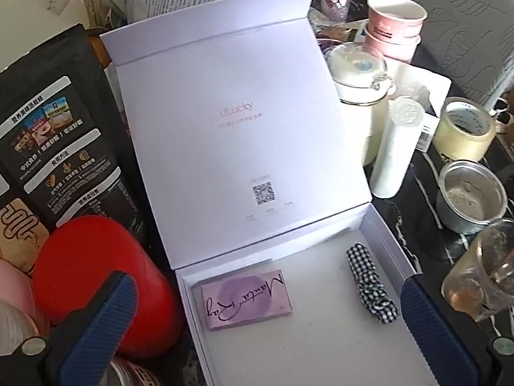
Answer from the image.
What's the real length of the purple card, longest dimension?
About 9.1 cm

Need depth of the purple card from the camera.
About 34.2 cm

